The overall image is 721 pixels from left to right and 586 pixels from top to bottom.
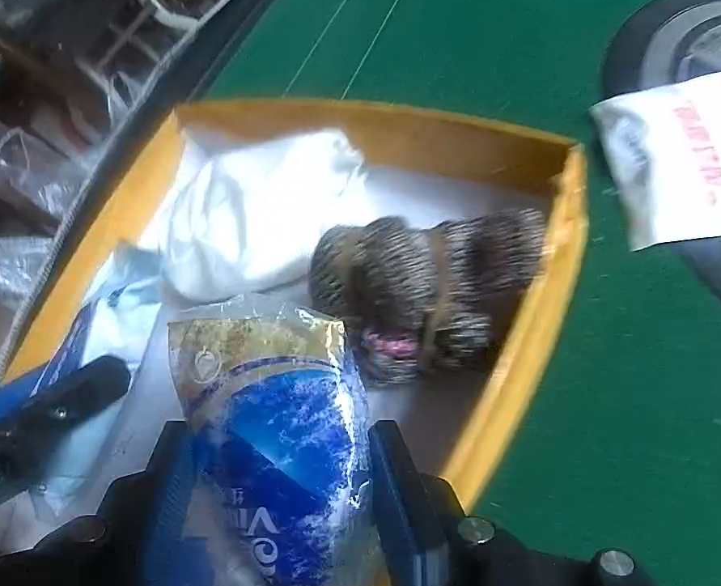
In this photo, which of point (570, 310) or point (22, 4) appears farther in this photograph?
point (22, 4)

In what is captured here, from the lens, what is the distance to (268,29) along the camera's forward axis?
1.097ft

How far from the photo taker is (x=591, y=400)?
143 millimetres

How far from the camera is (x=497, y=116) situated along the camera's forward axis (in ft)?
0.685

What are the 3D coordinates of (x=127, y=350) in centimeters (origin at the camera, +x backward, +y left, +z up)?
(-17.4, 8.7, -2.2)

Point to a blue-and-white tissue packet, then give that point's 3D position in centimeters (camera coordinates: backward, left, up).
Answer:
(279, 452), at (-10.0, 1.6, -3.3)

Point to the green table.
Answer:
(635, 411)

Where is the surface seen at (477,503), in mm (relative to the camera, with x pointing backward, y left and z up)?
(-143, -38, -64)

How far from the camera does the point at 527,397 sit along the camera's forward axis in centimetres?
15.0

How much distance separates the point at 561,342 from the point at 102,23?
5.832ft

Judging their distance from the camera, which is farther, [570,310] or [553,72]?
[553,72]

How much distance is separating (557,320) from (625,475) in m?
0.054

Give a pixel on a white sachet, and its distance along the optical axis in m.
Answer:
(692, 160), 0.159 m

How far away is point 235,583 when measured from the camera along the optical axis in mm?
96

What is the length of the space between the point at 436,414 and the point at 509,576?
9.2 centimetres

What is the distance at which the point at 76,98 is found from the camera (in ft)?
2.344

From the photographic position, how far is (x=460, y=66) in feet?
0.764

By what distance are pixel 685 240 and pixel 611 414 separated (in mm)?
68

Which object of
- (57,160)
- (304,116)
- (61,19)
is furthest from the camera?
(61,19)

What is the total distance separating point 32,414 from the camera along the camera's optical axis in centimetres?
11.8
